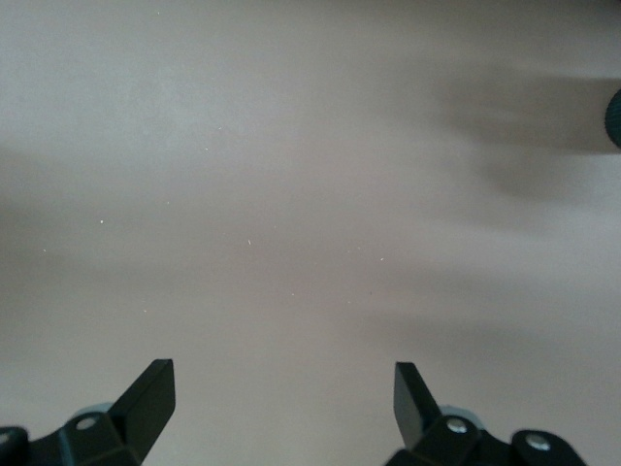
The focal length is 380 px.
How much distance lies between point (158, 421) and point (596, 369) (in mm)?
638

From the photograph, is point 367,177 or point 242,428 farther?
point 242,428

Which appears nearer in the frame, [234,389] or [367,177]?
[367,177]

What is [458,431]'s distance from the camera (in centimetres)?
10.1

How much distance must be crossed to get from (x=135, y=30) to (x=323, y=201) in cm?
34.3

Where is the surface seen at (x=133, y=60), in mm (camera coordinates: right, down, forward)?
(-245, -237, 508)

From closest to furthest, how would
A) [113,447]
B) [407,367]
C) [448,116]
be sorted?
[113,447], [407,367], [448,116]

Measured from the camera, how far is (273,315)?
21.82 inches

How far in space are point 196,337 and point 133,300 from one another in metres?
0.109

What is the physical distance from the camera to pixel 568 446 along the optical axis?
9.4 cm

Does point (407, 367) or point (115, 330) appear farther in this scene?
point (115, 330)

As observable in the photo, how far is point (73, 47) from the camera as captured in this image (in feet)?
1.669

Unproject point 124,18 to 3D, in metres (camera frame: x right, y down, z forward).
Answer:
(-0.253, -0.290, 0.500)

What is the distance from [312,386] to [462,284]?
0.881 feet

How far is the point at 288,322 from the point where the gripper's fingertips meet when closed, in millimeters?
398

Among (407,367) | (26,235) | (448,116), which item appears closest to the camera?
(407,367)

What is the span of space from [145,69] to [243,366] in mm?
448

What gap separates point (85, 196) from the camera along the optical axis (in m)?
0.540

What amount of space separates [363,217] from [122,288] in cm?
37.2

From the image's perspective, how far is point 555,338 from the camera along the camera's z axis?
54.0cm

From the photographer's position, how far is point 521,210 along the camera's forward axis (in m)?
0.515

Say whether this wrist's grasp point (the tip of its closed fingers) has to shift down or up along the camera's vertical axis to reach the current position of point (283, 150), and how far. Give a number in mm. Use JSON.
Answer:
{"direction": "up", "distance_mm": 175}

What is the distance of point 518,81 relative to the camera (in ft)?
1.607

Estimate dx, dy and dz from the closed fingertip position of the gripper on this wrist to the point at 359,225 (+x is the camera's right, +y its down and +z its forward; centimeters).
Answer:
(7.6, -7.2, 36.5)

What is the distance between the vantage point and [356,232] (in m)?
0.530

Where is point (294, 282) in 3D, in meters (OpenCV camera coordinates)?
(-0.027, 0.070, 0.545)

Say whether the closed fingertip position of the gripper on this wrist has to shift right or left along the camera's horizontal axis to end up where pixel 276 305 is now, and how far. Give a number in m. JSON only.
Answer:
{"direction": "left", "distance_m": 0.043}
